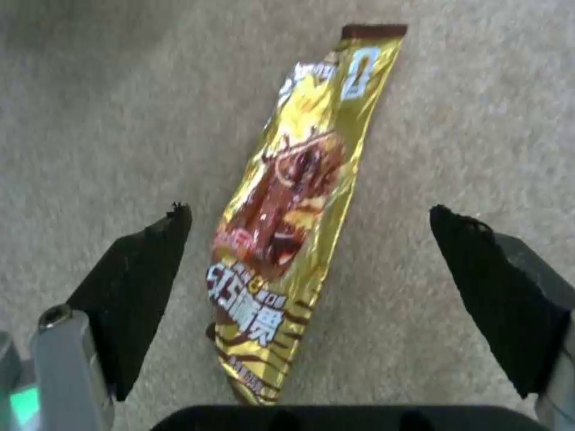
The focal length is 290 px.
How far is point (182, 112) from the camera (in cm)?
21.6
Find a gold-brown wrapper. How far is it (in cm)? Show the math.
Pixel: (284, 214)
Endpoints: (240, 185), (343, 219)
Apparent span = sqrt((343 - 240)^2 + (219 - 185)^2) = 108 px
True span: about 6.9 cm
Depth = focal length * true span / apparent span = 290 * 6.9 / 108 = 18.5 cm
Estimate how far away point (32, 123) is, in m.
0.212
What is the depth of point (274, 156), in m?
0.194
